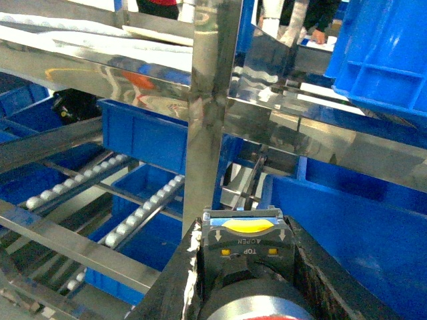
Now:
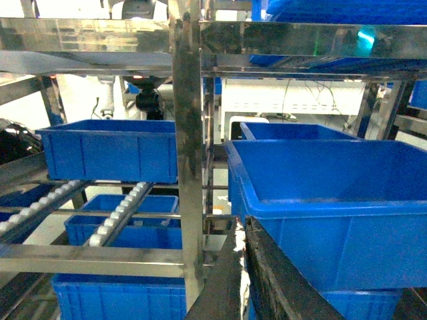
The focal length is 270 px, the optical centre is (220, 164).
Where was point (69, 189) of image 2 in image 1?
[114, 163]
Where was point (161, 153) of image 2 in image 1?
hidden
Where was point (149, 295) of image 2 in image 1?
hidden
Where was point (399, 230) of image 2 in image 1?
out of view
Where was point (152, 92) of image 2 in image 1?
hidden
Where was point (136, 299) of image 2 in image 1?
hidden
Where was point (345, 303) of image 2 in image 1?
out of view
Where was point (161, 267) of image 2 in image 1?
hidden
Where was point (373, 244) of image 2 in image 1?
out of view
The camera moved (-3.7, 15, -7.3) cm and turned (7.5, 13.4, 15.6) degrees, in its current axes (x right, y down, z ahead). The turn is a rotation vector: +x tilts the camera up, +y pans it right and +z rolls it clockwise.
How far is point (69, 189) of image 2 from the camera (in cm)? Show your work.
In image 1: (114, 163)
Lens distortion: small
With the camera's turn undone = (114, 163) rotated by (-7.5, -13.4, -15.6) degrees = (40, 243)
Parallax in y = 243 - 189 = 54 px
Pixels from centre = 243 - 164 = 79 px
Depth = (focal length * move down - pixels from centre * move ahead) / parallax = (270 * 15 - 79 * (-7.3)) / 54 = (4050 - (-576.7)) / 54 = 4626.7 / 54 = 85.7 cm
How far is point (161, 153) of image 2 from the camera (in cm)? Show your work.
In image 1: hidden, so can't triangulate
Depth: about 86.3 cm
